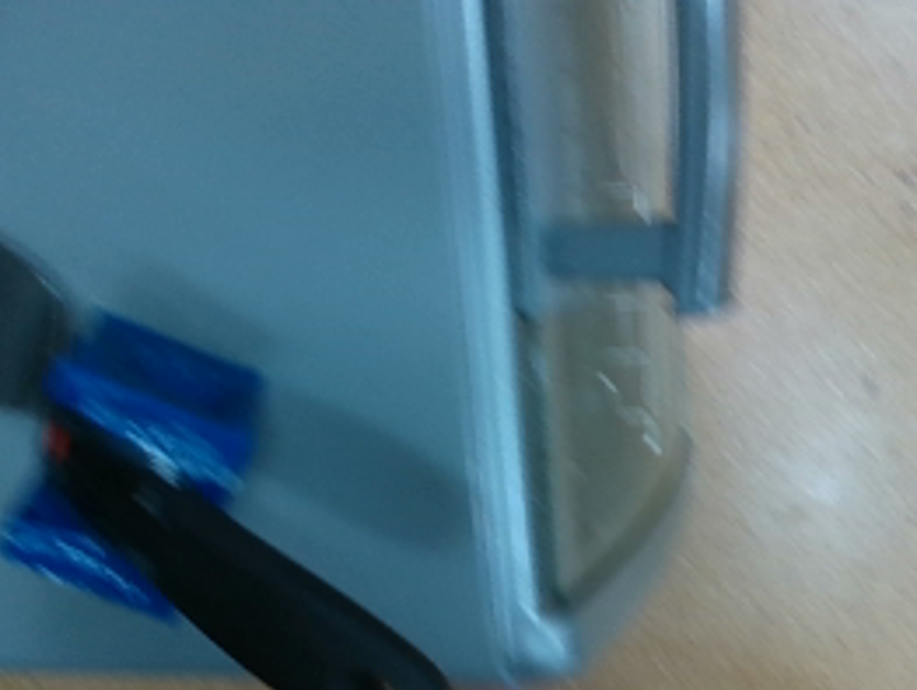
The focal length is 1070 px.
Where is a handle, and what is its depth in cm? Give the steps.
Position in the image: (299, 635)
Endpoints: (207, 635), (268, 545)
Apparent size = sqrt((268 - 207)^2 + (635 - 545)^2) = 109 px
Real size: about 2.2 cm
Depth = focal length * real size / apparent size = 1070 * 2.2 / 109 = 21.6 cm
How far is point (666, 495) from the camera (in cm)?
36.1
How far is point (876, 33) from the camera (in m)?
0.45
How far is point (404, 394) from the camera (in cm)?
26.1
